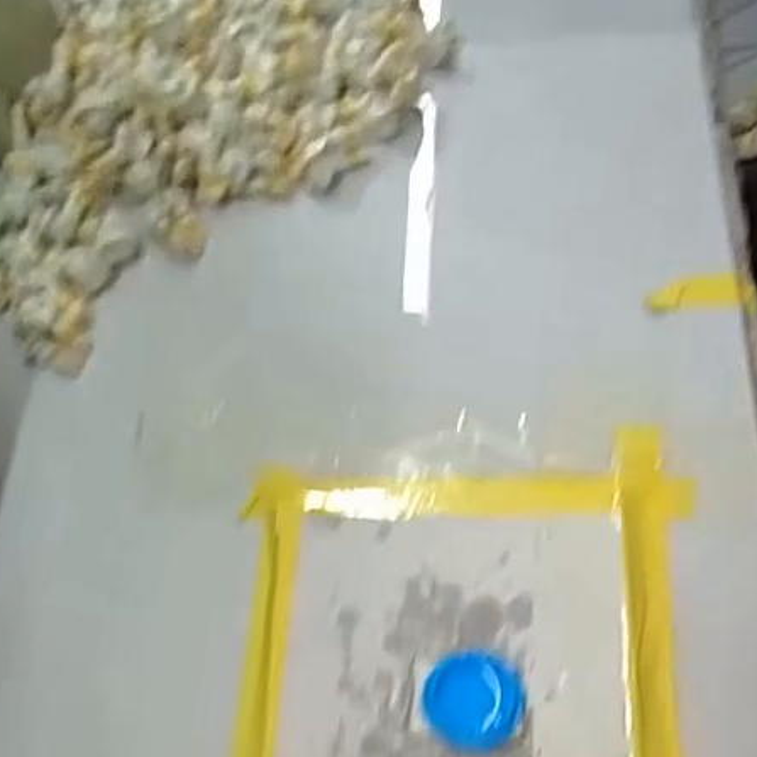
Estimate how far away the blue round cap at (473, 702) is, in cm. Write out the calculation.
Edge pixels: (419, 702), (528, 702)
Actual size ≈ 3.3 cm
Apparent size = 528 − 419 = 109 px
Focal length ≈ 950 px
Depth = focal length × actual size / apparent size = 950 × 3.3 / 109 = 28.8 cm
